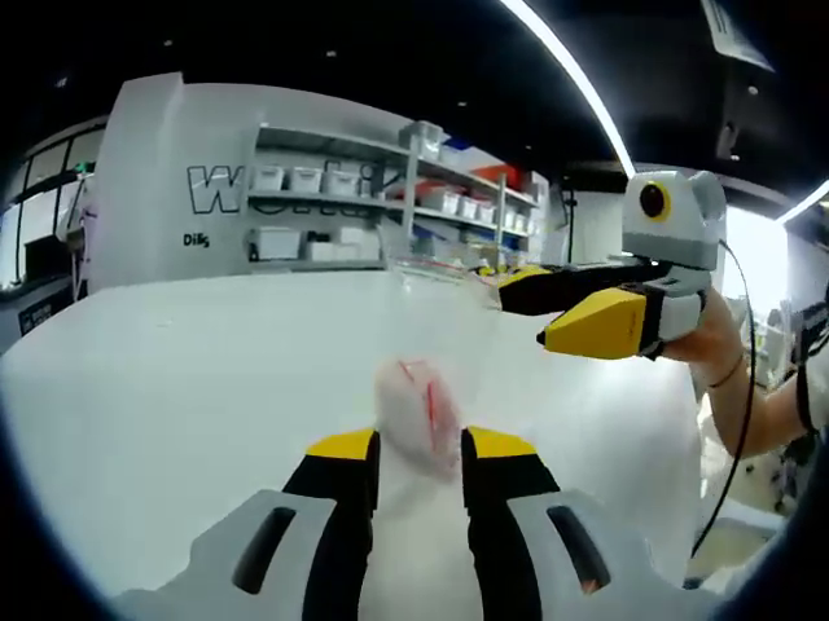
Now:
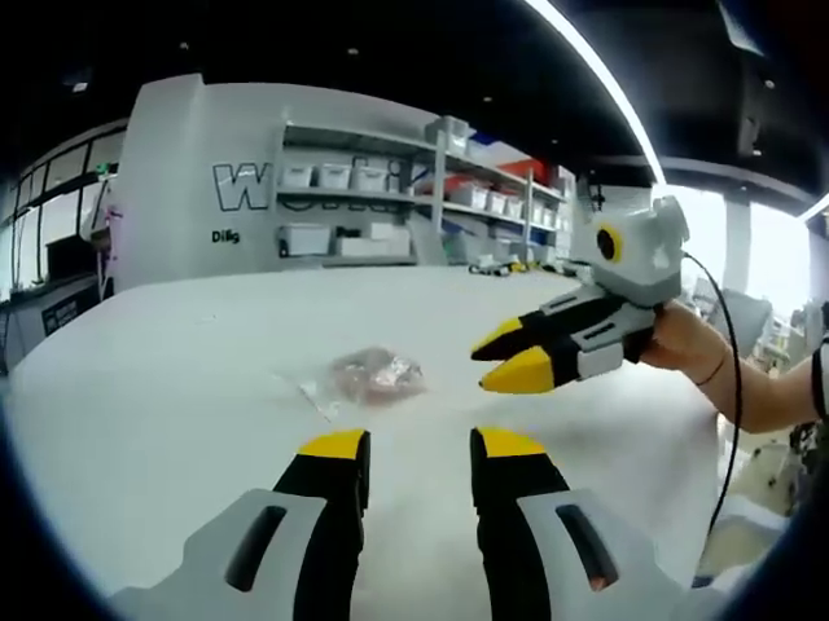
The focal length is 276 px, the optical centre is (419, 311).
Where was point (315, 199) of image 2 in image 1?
[286, 203]
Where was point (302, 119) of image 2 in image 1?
[277, 122]
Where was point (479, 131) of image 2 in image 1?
[454, 136]
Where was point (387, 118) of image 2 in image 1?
[362, 122]
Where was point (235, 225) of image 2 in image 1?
[206, 228]
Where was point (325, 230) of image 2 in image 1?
[296, 235]
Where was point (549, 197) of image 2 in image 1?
[522, 202]
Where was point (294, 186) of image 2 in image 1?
[266, 190]
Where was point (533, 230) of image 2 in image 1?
[504, 235]
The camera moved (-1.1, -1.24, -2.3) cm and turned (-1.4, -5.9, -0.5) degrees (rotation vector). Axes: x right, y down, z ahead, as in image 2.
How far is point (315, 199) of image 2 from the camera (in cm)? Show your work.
Same point in image 1: (286, 203)
Lens distortion: too large to triangulate
Depth ≈ 265.9 cm
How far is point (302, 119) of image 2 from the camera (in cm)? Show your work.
Same point in image 1: (277, 122)
Lens distortion: too large to triangulate
Depth ≈ 231.0 cm
